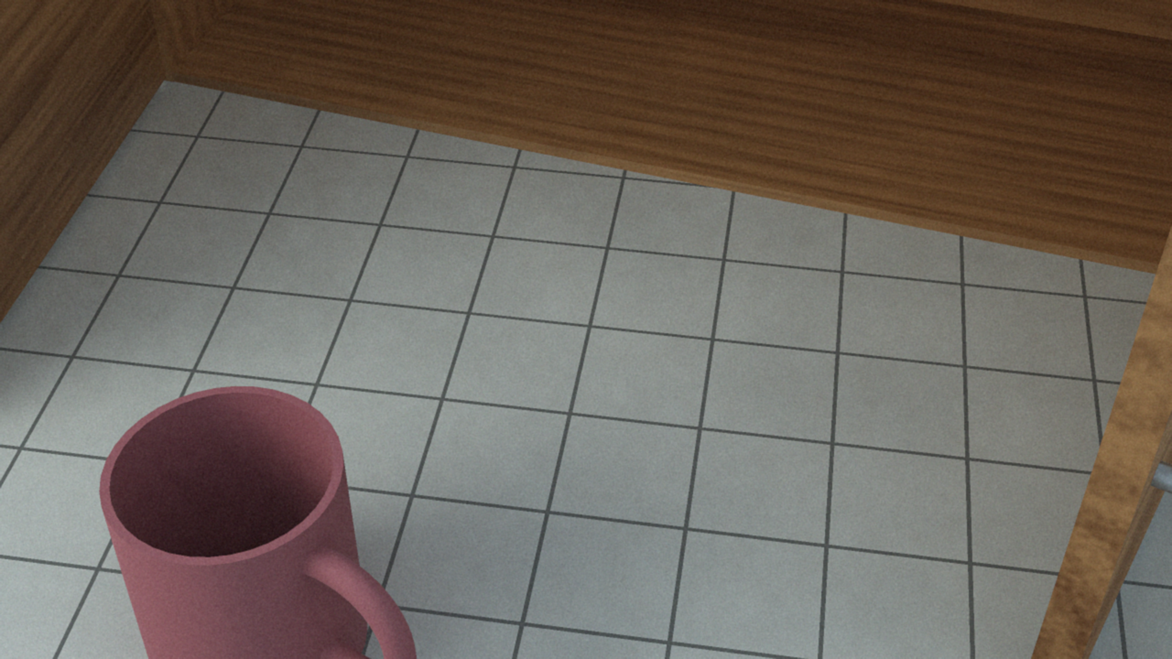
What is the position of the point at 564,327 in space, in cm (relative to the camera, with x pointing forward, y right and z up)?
(65.4, -0.9, 0.1)

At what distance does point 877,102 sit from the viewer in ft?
2.500

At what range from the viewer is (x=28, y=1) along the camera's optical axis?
640 mm

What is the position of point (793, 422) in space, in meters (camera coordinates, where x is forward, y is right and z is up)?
(0.614, 0.080, -0.036)

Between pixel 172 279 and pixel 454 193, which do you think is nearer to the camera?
pixel 172 279

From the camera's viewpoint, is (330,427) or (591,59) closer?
(330,427)

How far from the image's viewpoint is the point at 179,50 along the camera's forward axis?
0.783 meters

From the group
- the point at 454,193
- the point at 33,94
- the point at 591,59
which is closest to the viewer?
the point at 33,94

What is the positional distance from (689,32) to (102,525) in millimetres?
393

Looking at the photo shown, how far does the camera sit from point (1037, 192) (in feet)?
2.333

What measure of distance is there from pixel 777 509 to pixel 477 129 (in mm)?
258

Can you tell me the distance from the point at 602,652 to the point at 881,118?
12.97 inches

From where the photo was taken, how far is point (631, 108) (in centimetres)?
75.8

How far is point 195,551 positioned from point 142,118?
28.7cm

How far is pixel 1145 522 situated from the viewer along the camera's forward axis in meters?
0.533

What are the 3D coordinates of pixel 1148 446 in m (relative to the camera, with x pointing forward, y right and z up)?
(0.421, 0.149, -0.031)

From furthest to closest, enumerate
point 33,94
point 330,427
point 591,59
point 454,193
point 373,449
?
point 591,59
point 454,193
point 33,94
point 373,449
point 330,427

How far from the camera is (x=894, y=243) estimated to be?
69.3 cm

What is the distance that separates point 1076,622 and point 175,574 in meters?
0.267

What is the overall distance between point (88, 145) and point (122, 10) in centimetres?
6.6

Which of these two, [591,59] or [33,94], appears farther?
[591,59]

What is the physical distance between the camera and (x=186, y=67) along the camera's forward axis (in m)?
0.783

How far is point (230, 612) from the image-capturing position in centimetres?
47.4
